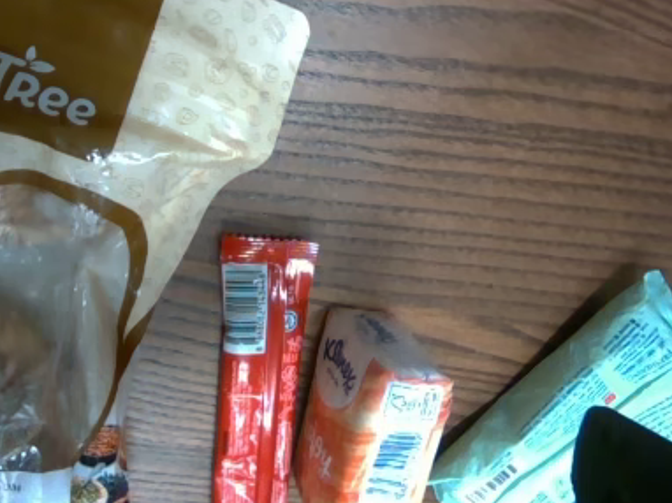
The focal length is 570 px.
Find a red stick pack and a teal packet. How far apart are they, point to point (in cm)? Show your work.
Red stick pack: at (264, 262), depth ≈ 19.6 cm
Teal packet: at (632, 366), depth ≈ 22.4 cm
Offset across the image ≈ 15.1 cm
Depth offset = 22.4 - 19.6 = 2.8 cm
Distance = sqrt(offset across the image^2 + depth offset^2) = sqrt(15.1^2 + 2.8^2) = 15.4 cm
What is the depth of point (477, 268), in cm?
22.6
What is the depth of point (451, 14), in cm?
19.7
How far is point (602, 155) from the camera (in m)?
0.225
